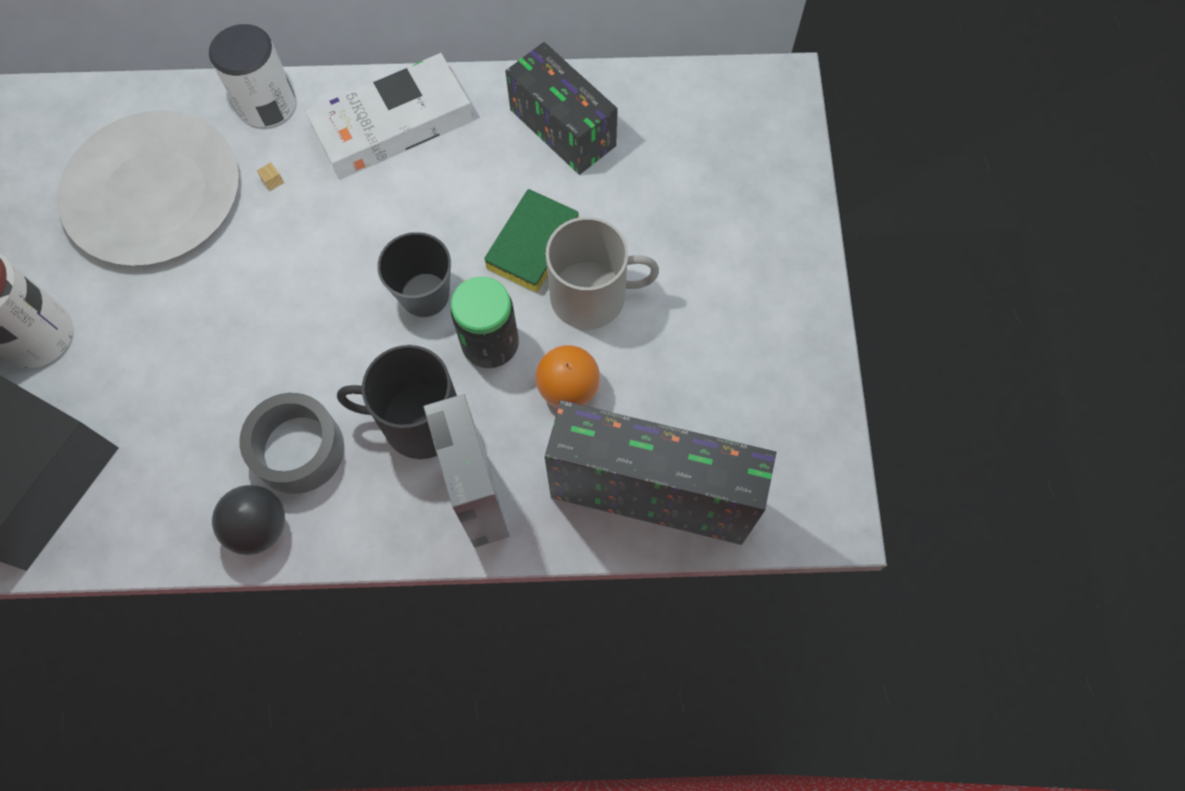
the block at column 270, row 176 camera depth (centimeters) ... 121
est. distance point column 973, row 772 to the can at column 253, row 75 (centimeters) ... 167
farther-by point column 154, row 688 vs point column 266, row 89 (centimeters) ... 69
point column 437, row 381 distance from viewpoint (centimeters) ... 112
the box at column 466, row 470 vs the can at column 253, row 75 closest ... box
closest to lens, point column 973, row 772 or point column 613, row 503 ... point column 613, row 503
